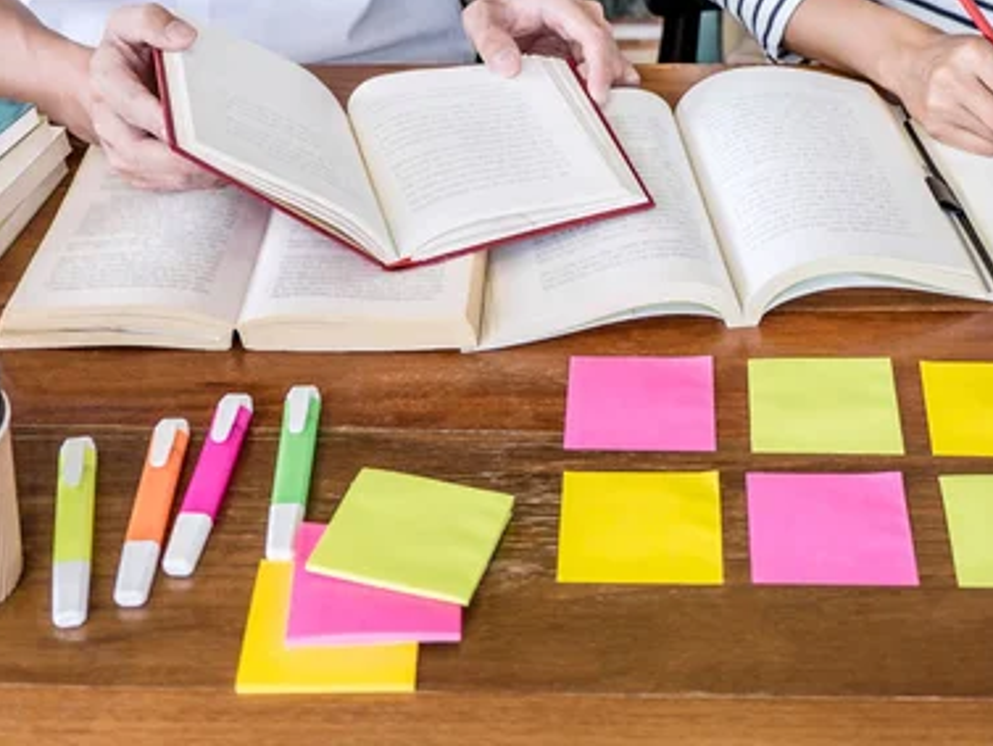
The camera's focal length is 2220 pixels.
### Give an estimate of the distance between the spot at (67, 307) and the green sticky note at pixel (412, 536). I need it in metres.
0.22 m.

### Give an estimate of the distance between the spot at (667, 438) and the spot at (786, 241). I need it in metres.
0.13 m.

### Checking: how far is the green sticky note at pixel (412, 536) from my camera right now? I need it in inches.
37 in.

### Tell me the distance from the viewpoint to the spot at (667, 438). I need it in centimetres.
99 cm.

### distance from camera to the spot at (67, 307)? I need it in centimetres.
104 cm.

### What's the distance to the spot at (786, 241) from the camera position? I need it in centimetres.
107 cm.

